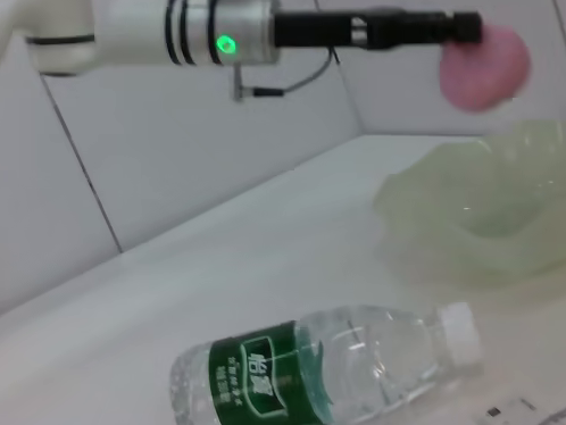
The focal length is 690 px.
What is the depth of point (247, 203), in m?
0.95
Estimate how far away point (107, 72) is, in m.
0.95
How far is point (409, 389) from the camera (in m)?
0.40
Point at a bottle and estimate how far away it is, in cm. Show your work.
Pixel: (343, 365)
Endpoints: (172, 369), (479, 362)
Apparent span = √((479 − 172)² + (369 − 362)²) = 307 px
Physical span ≈ 18.4 cm
Distance from the camera = focal length × physical span / apparent span = 690 × 18.4 / 307 = 41.4 cm
